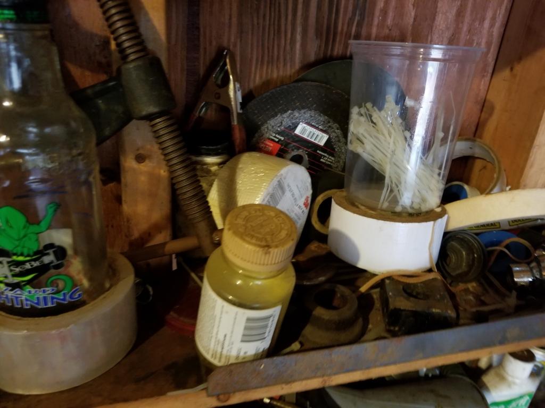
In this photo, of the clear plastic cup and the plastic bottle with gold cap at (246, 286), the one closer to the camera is the plastic bottle with gold cap.
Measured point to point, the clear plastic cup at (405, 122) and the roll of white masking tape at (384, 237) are 10.7 cm apart.
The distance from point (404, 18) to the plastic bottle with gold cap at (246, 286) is 31.7 cm.
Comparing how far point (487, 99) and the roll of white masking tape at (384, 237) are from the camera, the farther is point (487, 99).
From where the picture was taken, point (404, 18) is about 54.0 cm away.
